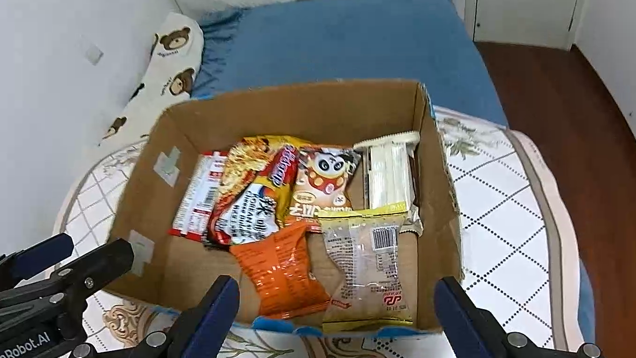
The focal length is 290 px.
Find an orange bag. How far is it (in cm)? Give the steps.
Pixel: (281, 273)
Edges: (268, 236), (304, 315)
Size in the image = √((304 - 268)² + (315 - 236)²) = 87 px
Real size ≈ 9.0 cm
Depth = focal length × real size / size in the image = 290 × 9.0 / 87 = 30.0 cm
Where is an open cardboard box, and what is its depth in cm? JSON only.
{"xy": [149, 183], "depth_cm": 30.7}
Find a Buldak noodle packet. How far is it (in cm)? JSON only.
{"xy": [249, 197], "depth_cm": 31.8}
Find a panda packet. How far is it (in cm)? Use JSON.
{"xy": [326, 179], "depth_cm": 32.9}
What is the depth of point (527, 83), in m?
1.262
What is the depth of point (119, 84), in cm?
99.0
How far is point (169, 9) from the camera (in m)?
1.200
